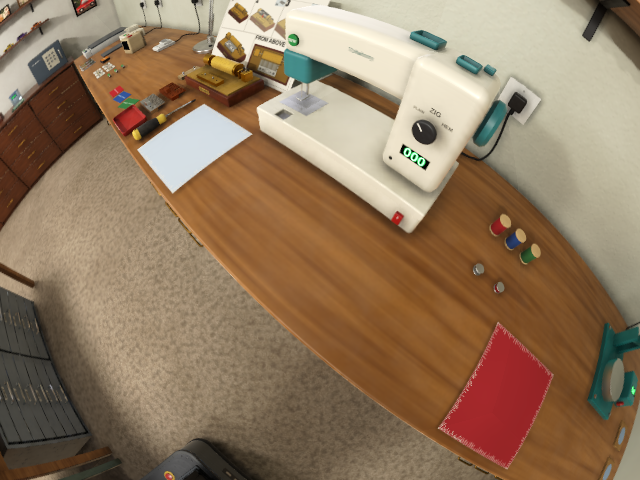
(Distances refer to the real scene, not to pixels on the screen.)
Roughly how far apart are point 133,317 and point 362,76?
1.432m

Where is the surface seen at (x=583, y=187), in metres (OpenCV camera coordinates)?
(0.646, -0.129, 0.375)

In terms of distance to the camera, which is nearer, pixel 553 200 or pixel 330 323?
pixel 330 323

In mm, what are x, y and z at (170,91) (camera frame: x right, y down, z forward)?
(-464, -461, 604)

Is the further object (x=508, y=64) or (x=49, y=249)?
(x=49, y=249)

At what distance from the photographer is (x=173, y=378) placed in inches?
37.42

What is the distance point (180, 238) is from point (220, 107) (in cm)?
92.1

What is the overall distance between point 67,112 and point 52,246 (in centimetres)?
132.9

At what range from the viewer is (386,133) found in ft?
1.519

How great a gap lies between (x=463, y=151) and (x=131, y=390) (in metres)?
1.691

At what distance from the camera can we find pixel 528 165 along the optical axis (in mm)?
476

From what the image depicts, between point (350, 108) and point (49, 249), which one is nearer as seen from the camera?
point (350, 108)

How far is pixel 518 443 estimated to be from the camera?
0.265m

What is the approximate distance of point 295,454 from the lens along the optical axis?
0.850 metres

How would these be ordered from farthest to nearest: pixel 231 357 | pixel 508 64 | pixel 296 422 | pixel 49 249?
pixel 49 249, pixel 231 357, pixel 296 422, pixel 508 64

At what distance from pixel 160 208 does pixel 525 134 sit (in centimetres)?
172.6

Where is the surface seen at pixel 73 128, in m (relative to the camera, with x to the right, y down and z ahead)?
(-2.430, -1.099, 1.494)

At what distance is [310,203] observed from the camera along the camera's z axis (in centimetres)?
46.0

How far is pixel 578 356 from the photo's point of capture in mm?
338

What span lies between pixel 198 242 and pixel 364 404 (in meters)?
1.160

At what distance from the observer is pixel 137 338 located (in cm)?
100.8

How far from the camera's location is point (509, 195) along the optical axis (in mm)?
519

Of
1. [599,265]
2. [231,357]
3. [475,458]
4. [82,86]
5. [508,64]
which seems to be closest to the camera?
[475,458]
